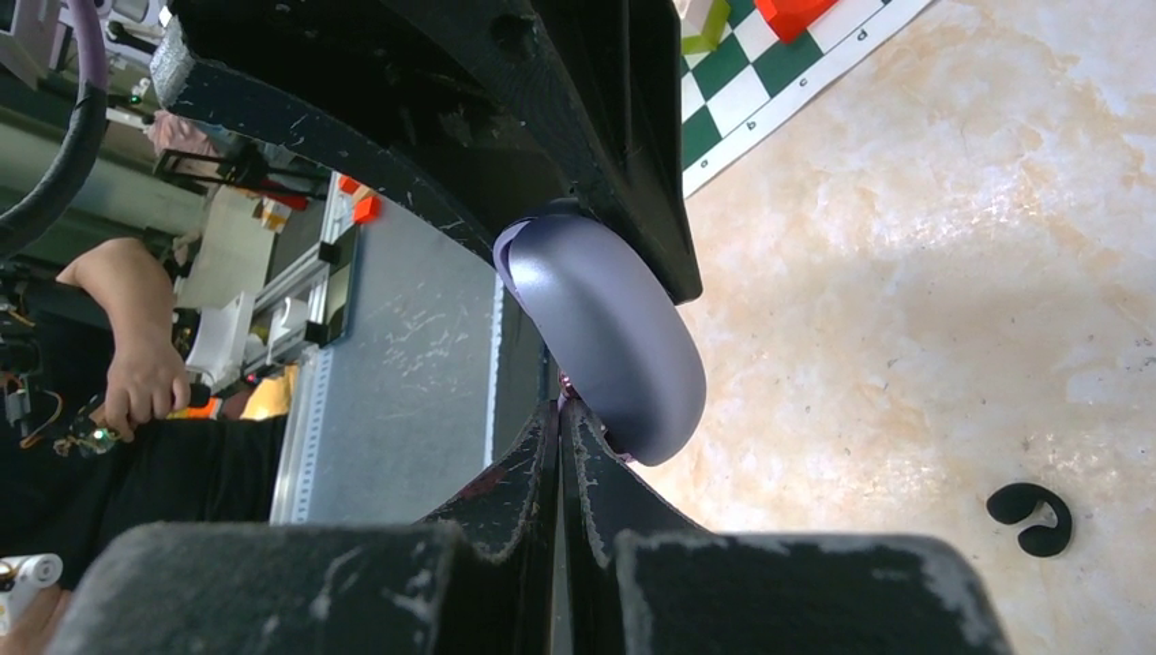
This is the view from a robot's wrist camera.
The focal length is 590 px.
Find the real distance, not the image one, between the small orange plastic block seen at 367,210 and the smooth lavender-grey oval charging case seen at 580,280.
1. 1.359 m
2. 0.377 m
3. 2.583 m
4. 0.715 m
4
From the image, estimate how long the smooth lavender-grey oval charging case really is.
1. 0.037 m
2. 0.087 m
3. 0.057 m
4. 0.024 m
3
Report the depth value at the smooth lavender-grey oval charging case.
1. 0.025 m
2. 0.011 m
3. 0.054 m
4. 0.118 m
4
How much is the width of the smooth lavender-grey oval charging case?
1. 0.039 m
2. 0.026 m
2
